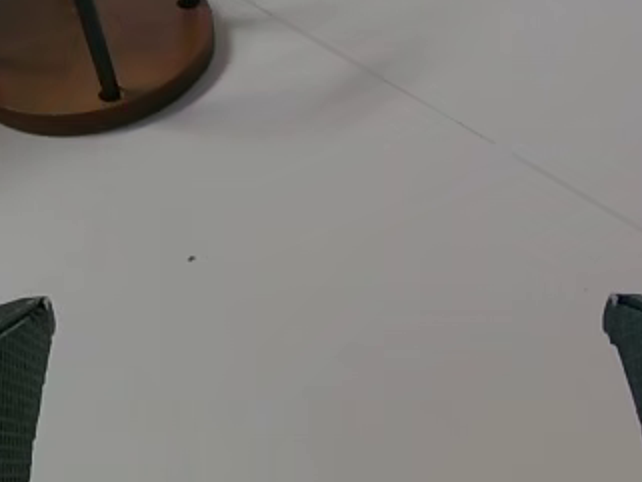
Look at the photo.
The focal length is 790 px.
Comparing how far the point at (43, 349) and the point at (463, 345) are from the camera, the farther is the point at (463, 345).
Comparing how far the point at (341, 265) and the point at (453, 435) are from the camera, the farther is the point at (341, 265).
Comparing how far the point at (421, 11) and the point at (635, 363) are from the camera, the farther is the point at (421, 11).
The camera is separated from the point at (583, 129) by 28.7 centimetres.
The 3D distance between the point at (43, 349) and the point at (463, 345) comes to 15.3 centimetres.
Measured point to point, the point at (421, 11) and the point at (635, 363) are 25.8 centimetres apart.
